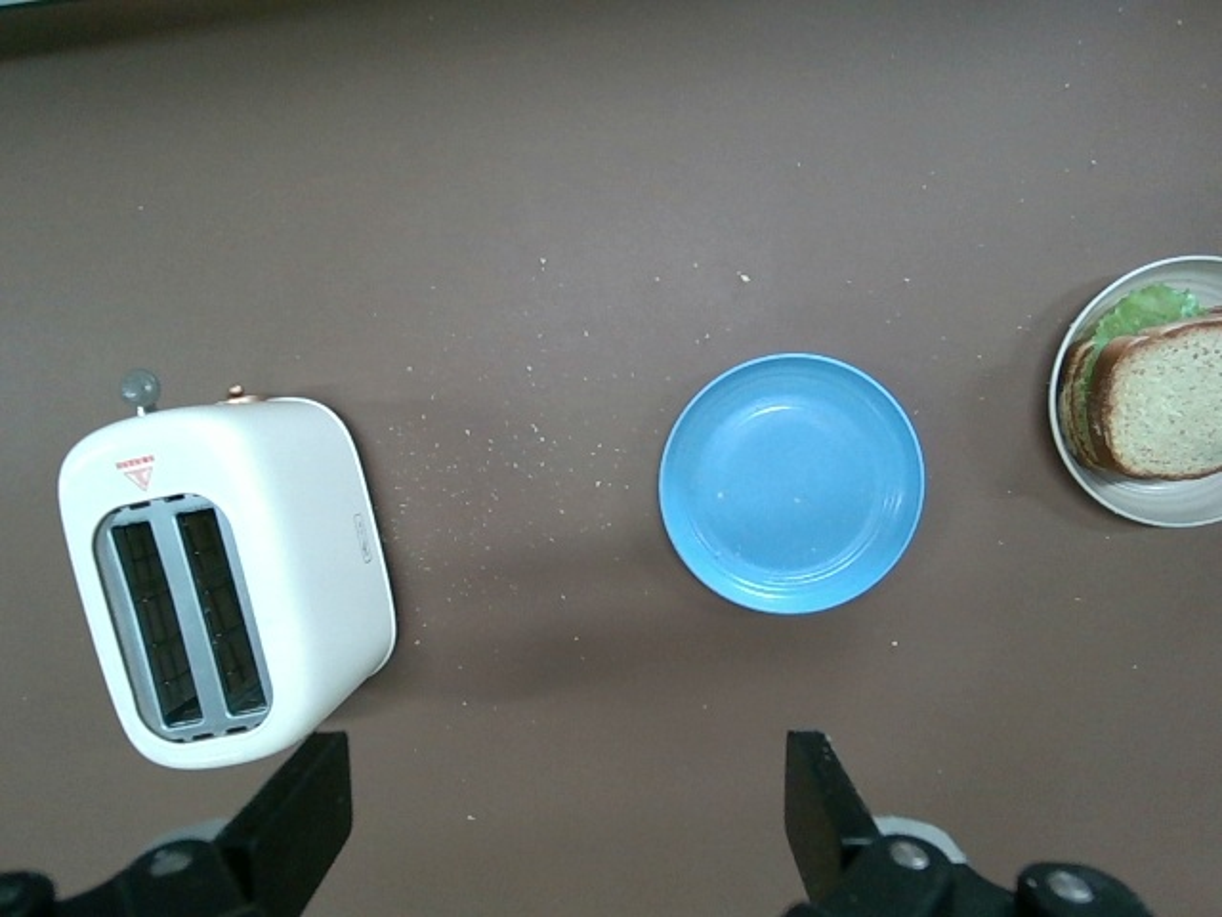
1. If the arm must stay on the far side of the sandwich from the white toaster, which side of the sandwich should it be on, left or right?
right
2. Would a block dropped immediately to the image-left of the sandwich crowd the space between the sandwich and the white toaster?
yes
